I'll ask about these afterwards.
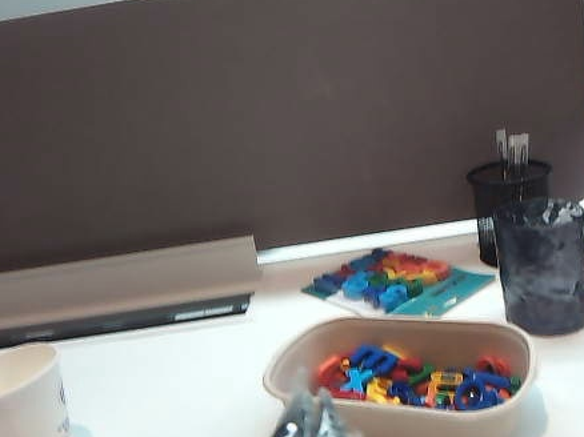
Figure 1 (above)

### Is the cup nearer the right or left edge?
left

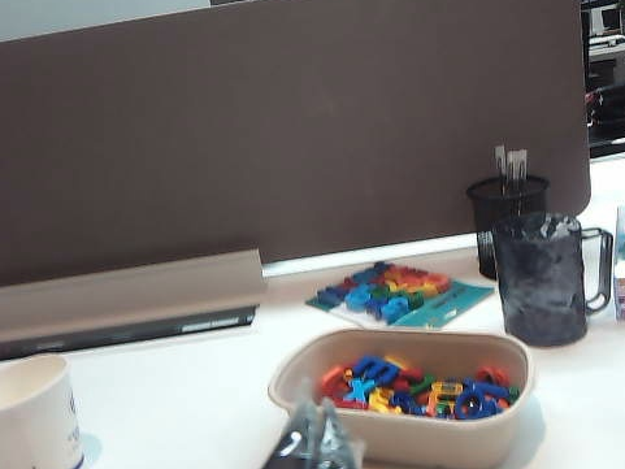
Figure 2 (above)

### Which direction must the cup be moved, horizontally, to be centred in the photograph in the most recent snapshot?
right

